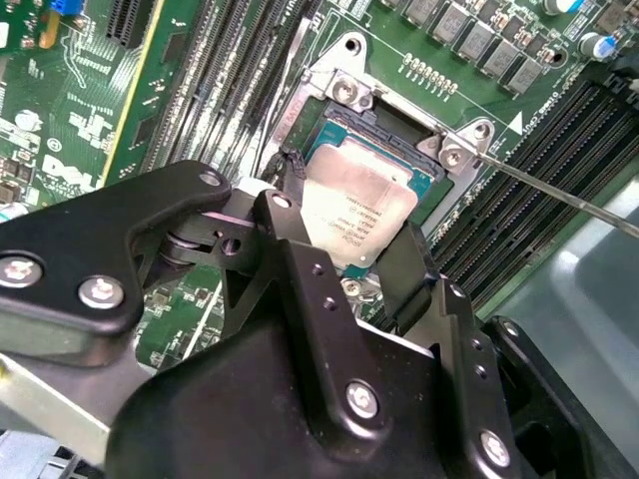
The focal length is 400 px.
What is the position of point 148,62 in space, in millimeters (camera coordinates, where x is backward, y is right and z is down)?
(-110, -48, -49)

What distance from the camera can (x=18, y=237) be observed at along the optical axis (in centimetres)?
6.4

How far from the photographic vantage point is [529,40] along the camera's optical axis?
130mm

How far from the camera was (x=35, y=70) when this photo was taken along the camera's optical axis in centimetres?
14.0

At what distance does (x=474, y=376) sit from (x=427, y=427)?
1.8 cm

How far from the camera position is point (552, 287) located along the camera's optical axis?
6.58 inches

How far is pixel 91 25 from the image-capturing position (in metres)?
0.13

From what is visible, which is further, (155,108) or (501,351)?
(155,108)

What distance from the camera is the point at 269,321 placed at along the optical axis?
7.9 cm

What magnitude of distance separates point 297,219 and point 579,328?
0.388 ft

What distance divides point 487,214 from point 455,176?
0.02m

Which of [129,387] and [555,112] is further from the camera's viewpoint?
[555,112]

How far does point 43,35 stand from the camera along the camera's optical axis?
12.4 centimetres

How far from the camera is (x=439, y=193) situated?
15.8 cm

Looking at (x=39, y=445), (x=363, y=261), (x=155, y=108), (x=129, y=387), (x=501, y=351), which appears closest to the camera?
(x=129, y=387)

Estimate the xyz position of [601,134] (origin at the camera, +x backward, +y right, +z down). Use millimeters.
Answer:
(-143, 103, -37)

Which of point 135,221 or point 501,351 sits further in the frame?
point 501,351

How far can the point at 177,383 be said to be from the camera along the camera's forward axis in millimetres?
59

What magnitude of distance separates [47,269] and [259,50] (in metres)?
0.10

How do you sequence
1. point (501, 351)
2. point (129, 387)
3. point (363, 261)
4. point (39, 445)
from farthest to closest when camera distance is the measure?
point (39, 445) → point (363, 261) → point (501, 351) → point (129, 387)

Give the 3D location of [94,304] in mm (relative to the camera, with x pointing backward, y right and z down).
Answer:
(-61, -35, 11)

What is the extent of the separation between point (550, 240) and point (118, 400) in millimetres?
169

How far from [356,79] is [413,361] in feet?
0.31
